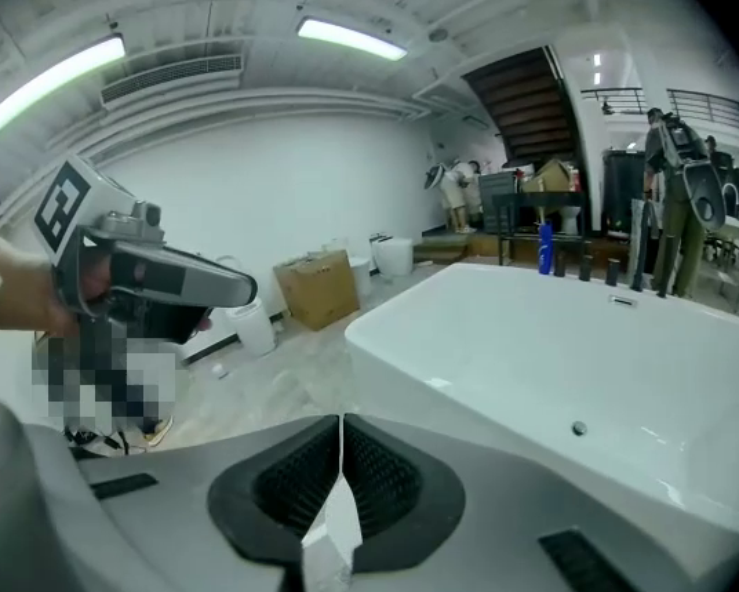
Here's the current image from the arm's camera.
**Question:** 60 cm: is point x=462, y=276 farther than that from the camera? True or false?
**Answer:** true

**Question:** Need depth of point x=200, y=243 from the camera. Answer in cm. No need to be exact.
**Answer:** 181 cm

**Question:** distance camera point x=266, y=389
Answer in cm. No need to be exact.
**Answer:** 131 cm

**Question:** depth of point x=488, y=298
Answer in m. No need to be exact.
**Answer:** 0.89 m

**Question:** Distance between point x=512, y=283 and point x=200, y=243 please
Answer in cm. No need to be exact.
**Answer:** 266 cm

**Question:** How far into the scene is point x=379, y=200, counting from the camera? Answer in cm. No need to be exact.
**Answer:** 330 cm

